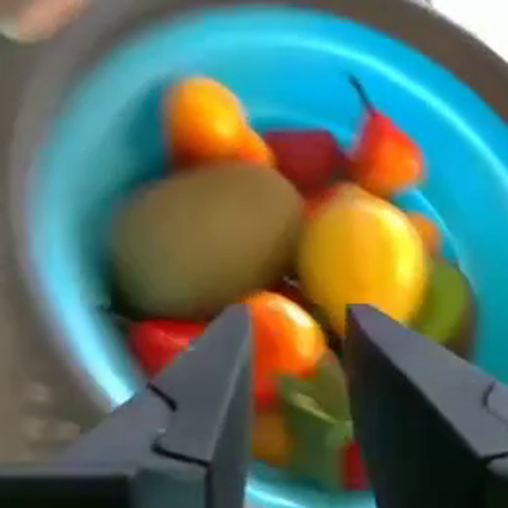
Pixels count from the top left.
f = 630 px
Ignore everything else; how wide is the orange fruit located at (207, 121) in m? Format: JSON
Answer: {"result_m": 0.028}
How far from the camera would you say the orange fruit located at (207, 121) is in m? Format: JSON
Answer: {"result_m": 0.221}
